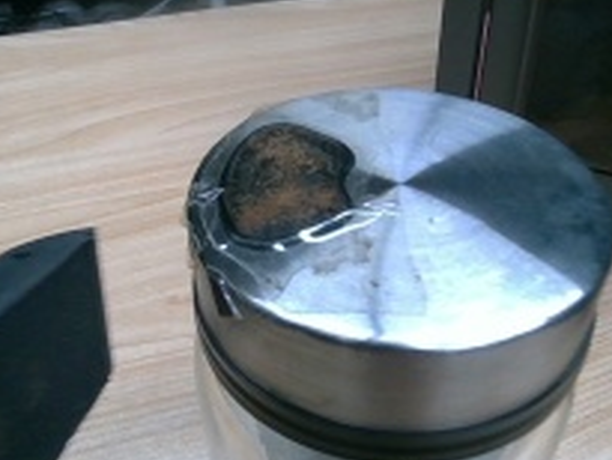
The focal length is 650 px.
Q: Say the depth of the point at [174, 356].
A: 5.6 inches
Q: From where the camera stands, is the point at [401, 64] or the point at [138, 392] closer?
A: The point at [138, 392]
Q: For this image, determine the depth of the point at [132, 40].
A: 10.2 inches
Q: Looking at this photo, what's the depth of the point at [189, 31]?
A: 10.4 inches
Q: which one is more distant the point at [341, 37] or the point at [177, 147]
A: The point at [341, 37]
